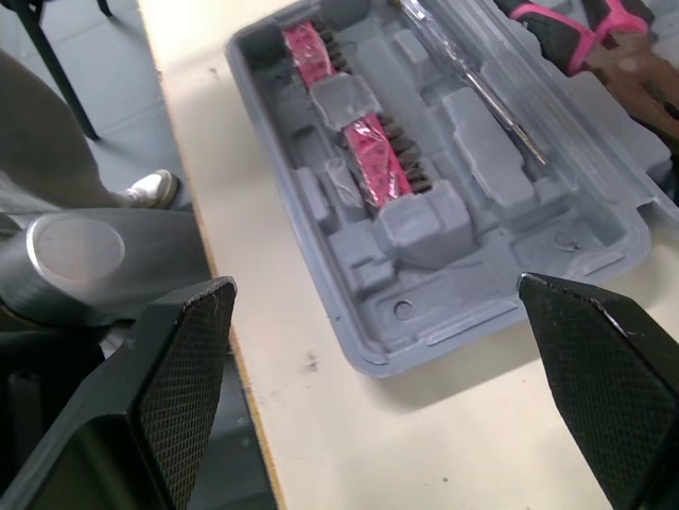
| camera range to the point at (607, 410) | 6.9 centimeters |
| camera range to the point at (350, 427) | 16.1 centimeters |
| camera range to the point at (324, 237) | 18.1 centimeters |
| camera range to the point at (563, 389) | 8.3 centimeters |
| camera range to the point at (338, 45) | 23.0 centimeters |
| camera range to the point at (139, 273) | 31.3 centimeters |
| Euclidean the point at (241, 335)–the point at (563, 389) | 13.8 centimeters |
